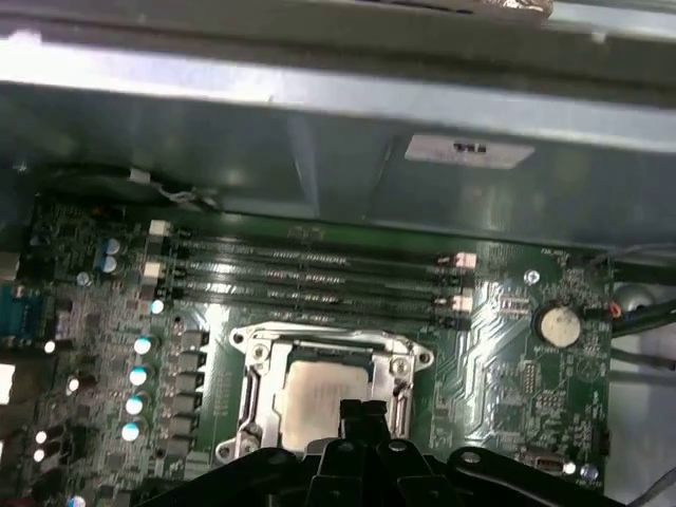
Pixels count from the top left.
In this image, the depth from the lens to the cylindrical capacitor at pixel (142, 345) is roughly 20.1 cm.
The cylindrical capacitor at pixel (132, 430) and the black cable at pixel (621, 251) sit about 25.0 cm from each other.
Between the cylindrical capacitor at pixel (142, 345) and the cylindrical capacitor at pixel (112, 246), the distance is 5.1 cm.
